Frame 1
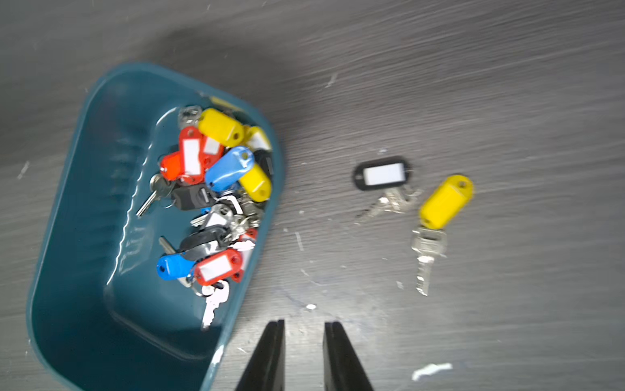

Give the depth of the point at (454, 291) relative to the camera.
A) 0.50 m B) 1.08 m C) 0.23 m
C)
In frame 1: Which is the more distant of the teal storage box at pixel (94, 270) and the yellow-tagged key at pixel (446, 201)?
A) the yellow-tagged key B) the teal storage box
B)
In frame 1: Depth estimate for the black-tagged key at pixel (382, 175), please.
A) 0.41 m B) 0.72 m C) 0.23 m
C)
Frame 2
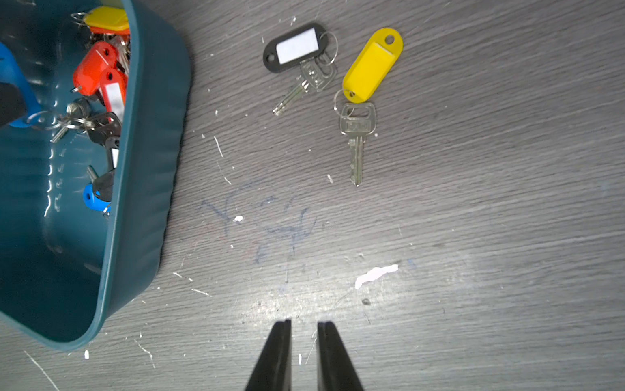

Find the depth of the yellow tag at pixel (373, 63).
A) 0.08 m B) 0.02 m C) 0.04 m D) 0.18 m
D)
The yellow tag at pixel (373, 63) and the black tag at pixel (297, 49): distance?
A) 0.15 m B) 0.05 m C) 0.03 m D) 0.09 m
B)
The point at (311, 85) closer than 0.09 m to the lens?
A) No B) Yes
A)
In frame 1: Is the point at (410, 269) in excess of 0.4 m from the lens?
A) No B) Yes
A)
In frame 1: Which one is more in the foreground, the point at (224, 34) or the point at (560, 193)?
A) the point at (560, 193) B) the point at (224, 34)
A)
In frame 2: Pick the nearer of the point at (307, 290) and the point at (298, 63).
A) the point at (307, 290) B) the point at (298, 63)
B)
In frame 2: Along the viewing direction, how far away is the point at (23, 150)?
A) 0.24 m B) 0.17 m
A)
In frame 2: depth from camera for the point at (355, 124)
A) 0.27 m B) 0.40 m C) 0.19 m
C)
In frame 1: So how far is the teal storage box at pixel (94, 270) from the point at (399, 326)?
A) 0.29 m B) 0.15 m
A)
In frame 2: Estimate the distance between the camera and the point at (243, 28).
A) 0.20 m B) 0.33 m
A)
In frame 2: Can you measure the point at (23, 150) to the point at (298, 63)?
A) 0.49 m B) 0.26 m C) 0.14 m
B)
